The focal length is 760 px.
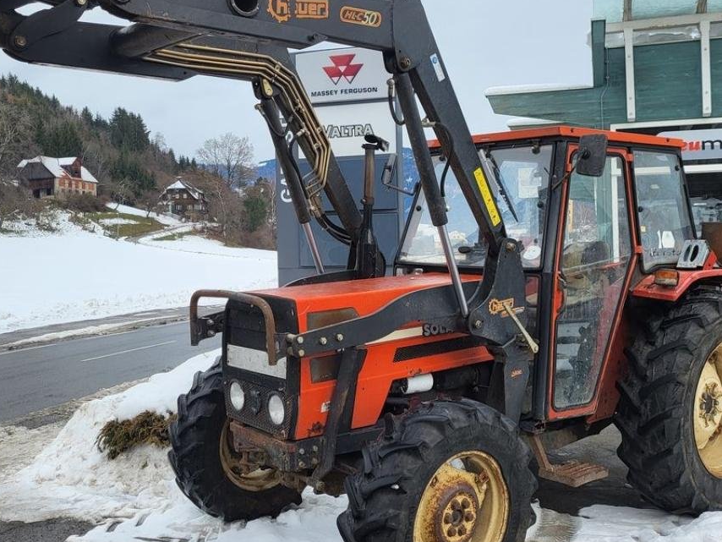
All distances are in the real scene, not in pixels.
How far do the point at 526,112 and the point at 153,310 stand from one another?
15652 mm

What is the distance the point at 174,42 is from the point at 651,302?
126 inches

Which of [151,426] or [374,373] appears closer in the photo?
[374,373]

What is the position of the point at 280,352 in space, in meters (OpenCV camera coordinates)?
(-0.36, 0.36, 3.42)

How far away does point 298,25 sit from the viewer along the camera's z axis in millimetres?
3328

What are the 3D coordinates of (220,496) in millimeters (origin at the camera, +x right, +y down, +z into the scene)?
(-766, 1227, 4204)

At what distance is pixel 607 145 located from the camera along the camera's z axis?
4352 millimetres

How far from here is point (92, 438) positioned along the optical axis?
5.83 m

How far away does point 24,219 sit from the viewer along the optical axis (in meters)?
45.6

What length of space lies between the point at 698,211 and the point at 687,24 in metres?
2.29

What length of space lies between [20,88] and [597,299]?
84732 millimetres

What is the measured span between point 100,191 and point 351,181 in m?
61.2

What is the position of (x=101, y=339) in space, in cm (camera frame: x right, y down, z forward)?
(-513, 134, 1511)

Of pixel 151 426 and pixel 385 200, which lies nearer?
pixel 151 426

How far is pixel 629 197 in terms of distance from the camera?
15.0ft

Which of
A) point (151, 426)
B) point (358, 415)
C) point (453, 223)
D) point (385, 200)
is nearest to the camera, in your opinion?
point (358, 415)

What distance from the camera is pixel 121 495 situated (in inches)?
201

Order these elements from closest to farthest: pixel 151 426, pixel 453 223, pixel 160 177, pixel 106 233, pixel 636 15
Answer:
pixel 453 223 < pixel 151 426 < pixel 636 15 < pixel 106 233 < pixel 160 177

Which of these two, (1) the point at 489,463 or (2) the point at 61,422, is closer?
(1) the point at 489,463

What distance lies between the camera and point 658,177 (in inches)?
193

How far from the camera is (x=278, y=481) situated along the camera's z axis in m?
4.37

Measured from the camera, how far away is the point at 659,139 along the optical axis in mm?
4851

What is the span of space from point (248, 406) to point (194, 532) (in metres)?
1.08
